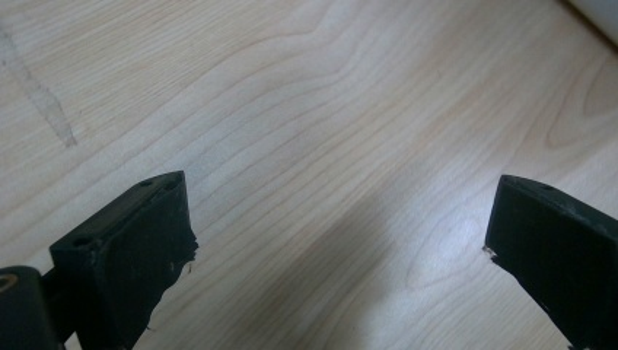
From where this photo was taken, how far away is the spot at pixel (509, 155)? Around 148 mm.
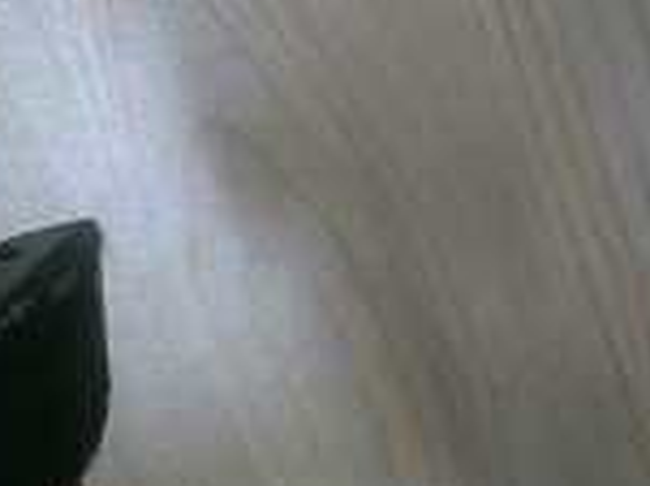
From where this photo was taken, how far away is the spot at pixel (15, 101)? Around 145 mm.
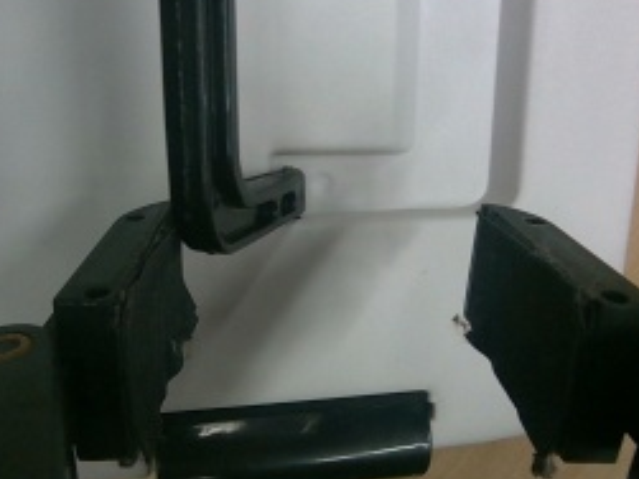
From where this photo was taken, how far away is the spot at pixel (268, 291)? Around 135 mm.
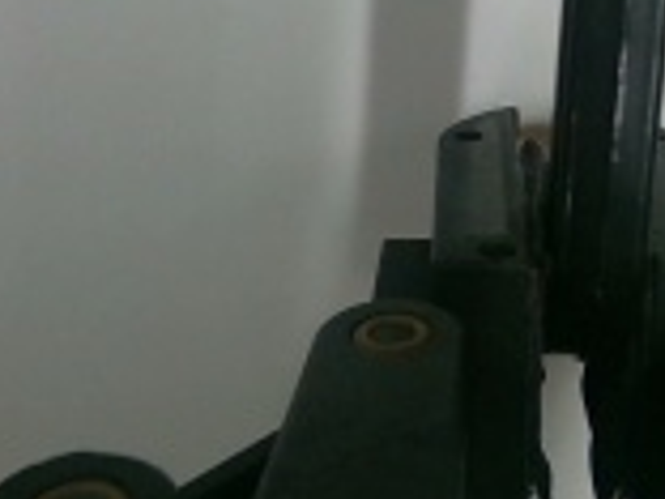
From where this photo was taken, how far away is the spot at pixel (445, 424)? Around 66 mm.
